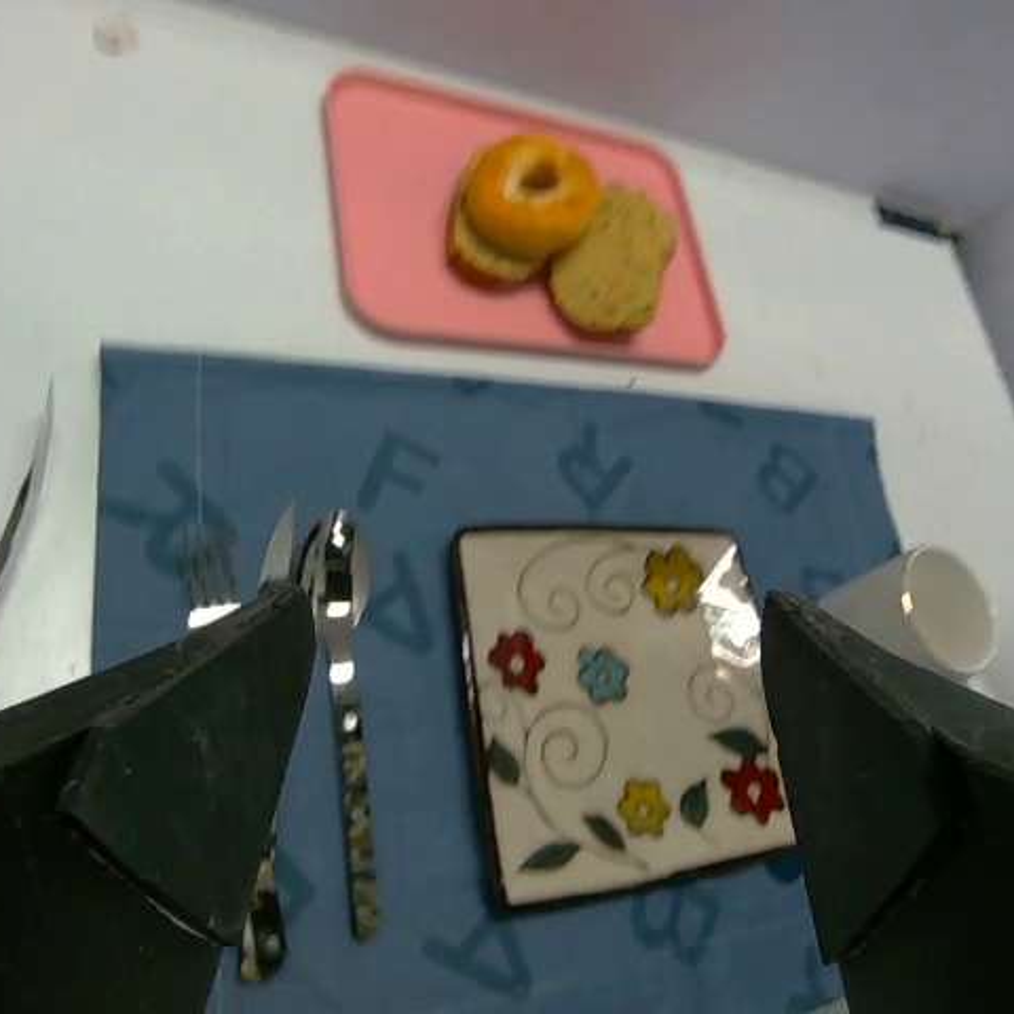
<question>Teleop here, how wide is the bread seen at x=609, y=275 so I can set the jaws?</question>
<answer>roughly 3 inches</answer>
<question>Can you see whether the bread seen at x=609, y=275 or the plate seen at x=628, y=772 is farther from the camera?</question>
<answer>the bread</answer>
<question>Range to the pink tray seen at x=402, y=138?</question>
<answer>roughly 24 inches</answer>
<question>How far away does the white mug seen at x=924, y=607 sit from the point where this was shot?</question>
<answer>roughly 21 inches</answer>
